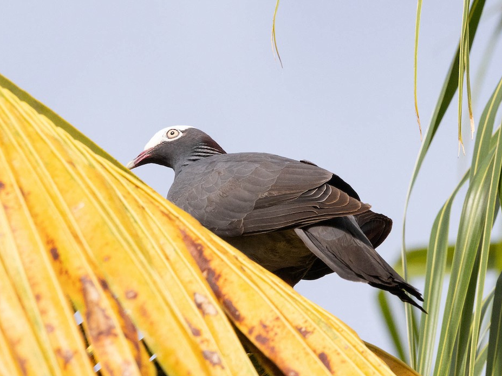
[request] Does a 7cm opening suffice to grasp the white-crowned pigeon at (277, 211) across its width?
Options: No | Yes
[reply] No
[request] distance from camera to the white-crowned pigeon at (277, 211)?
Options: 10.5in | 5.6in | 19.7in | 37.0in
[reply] 37.0in
